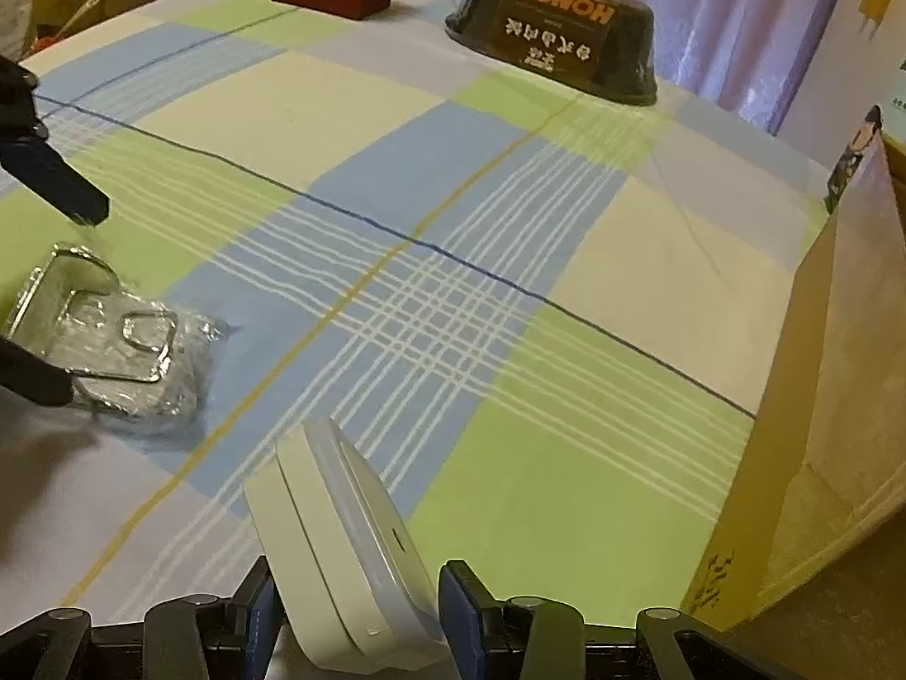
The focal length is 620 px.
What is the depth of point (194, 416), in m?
0.23
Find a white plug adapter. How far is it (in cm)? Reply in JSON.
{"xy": [341, 558], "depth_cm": 12.2}
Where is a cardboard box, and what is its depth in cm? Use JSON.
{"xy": [861, 384], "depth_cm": 13.6}
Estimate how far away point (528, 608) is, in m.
0.10
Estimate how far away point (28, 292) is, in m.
0.21
